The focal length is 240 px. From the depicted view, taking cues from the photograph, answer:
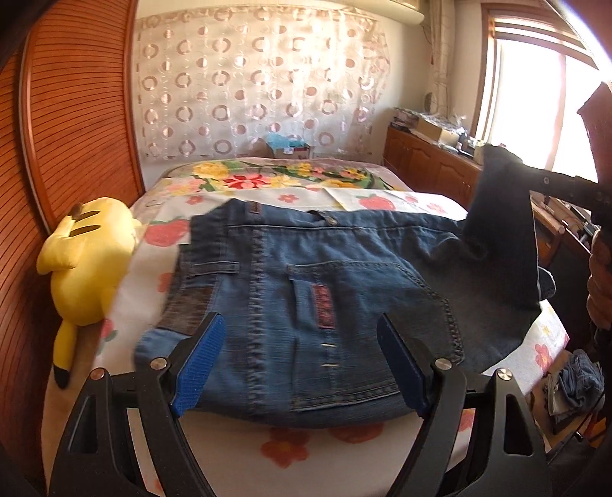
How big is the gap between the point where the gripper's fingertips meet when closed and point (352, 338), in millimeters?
75

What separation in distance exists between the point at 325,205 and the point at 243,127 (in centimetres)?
173.7

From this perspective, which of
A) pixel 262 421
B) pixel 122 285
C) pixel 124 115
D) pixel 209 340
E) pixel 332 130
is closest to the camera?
pixel 209 340

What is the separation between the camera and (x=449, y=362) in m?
0.067

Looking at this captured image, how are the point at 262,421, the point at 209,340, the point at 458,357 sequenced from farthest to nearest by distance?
the point at 458,357, the point at 262,421, the point at 209,340

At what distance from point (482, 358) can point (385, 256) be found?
15.9 centimetres

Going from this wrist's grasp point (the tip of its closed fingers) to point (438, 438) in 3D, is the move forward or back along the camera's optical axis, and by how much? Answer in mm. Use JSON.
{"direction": "back", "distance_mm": 92}

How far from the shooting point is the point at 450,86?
1366 millimetres

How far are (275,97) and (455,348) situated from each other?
2050mm

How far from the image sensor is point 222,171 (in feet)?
3.780

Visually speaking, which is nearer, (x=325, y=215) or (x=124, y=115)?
(x=325, y=215)

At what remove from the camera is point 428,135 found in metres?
1.508

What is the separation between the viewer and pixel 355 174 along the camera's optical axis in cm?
128.0

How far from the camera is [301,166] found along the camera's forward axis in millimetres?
1294

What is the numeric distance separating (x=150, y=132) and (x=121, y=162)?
108.3cm

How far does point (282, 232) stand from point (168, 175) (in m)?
1.157

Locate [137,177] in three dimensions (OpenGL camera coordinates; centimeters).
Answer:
(-83.9, 41.6, -96.7)

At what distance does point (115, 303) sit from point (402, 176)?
220.5 centimetres

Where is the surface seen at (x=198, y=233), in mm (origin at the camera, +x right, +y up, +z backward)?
(-113, 27, -247)

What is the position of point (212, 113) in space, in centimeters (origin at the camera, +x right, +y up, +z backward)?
(-71.1, 117.7, -158.4)

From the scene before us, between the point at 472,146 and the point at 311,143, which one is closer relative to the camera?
the point at 472,146

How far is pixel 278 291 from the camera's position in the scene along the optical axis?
213 millimetres

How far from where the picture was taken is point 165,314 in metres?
0.187

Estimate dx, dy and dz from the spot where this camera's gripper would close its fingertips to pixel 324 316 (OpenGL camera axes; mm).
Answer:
(22, -15, -67)

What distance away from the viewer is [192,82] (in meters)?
1.362

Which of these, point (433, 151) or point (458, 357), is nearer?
point (458, 357)

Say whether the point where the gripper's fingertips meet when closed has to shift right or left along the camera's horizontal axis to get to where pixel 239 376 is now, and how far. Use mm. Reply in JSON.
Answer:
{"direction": "left", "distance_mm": 41}
